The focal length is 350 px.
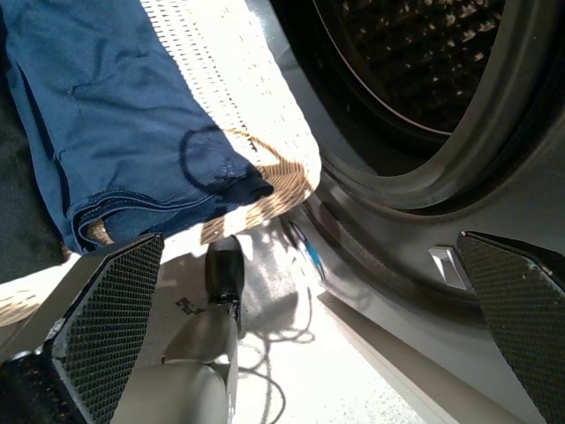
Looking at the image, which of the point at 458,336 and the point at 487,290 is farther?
the point at 458,336

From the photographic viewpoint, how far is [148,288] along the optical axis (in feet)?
0.32

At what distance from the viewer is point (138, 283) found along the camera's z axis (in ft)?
0.30

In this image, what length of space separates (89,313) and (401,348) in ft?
0.97

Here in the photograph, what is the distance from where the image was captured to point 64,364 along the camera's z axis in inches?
2.43

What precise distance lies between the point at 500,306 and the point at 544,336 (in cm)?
1.3

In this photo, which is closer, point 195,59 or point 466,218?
point 466,218

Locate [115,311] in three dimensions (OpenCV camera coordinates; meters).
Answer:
(-0.038, 0.023, 0.079)

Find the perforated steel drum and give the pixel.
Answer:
(414, 49)

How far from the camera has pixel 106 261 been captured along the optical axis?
0.08 meters

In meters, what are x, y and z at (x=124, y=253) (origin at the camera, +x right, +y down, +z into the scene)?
(-0.039, 0.010, 0.086)

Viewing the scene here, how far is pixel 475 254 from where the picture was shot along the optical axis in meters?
0.09

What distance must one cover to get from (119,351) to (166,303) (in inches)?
22.10

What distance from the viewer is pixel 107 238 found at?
0.915 ft

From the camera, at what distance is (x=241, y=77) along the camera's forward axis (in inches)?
12.38

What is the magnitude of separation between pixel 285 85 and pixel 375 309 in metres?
0.22

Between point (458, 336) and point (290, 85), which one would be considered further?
point (290, 85)

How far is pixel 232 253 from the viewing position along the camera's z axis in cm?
60.8
